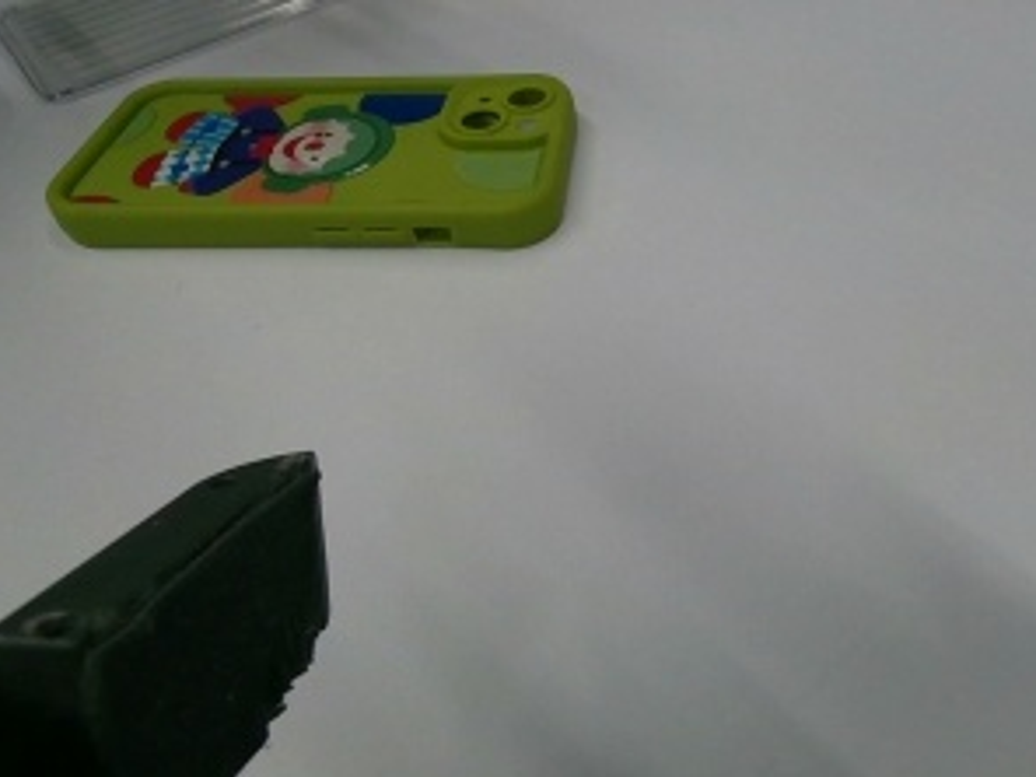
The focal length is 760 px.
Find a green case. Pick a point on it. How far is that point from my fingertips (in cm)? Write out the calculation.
Where the fingertips would meet: at (679, 464), depth ≈ 11.2 cm
Green case: at (225, 162), depth ≈ 23.3 cm
Ahead = object depth - fingertip depth = 23.3 - 11.2 = 12.1 cm
Right of the fingertips ≈ -13.0 cm
Down from the fingertips ≈ -8.6 cm
Straight-line distance = √(ahead² + right² + down²) = √(12.1² + (-13.0)² + (-8.6)²) = 19.7 cm
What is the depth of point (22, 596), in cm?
15.7
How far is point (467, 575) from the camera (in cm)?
15.5
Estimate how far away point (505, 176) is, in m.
0.222
